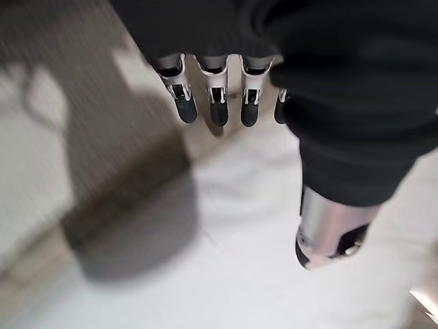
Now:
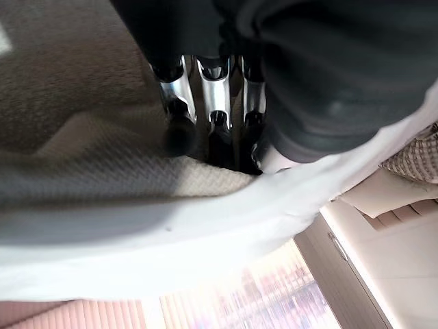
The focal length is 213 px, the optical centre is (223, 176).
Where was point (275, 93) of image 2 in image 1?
on the gripper
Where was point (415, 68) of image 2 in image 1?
on the gripper
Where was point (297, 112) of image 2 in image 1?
on the gripper
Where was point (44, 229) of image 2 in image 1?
out of view
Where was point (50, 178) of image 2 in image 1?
out of view
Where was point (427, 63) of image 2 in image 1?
on the gripper
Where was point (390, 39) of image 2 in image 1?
on the gripper
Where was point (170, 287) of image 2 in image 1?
out of view
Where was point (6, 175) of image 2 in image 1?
out of view
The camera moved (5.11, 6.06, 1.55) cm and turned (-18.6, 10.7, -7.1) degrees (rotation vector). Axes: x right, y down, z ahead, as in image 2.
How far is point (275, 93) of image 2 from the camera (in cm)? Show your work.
In image 1: it moves with the camera, so can't triangulate
Depth by eye ≈ 7.0 cm
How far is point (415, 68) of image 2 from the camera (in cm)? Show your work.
In image 1: it moves with the camera, so can't triangulate
Depth by eye ≈ 4.8 cm
